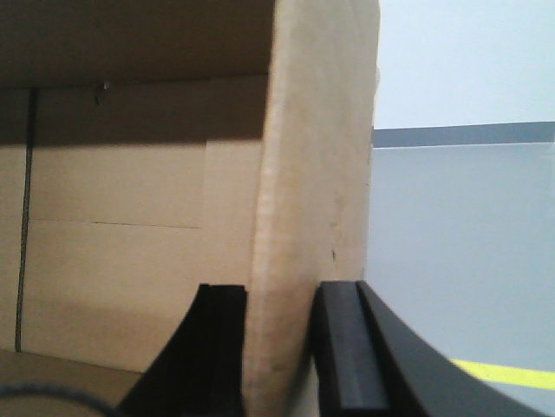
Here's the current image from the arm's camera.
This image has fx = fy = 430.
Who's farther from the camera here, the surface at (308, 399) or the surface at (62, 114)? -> The surface at (62, 114)
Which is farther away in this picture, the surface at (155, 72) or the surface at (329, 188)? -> The surface at (155, 72)
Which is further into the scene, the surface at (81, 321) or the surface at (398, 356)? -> The surface at (81, 321)
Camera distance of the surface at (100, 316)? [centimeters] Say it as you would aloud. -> Thirty-eight centimetres
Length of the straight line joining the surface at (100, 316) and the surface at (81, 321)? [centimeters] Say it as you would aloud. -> Two centimetres
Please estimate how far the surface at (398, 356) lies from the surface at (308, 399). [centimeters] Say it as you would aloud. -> Five centimetres
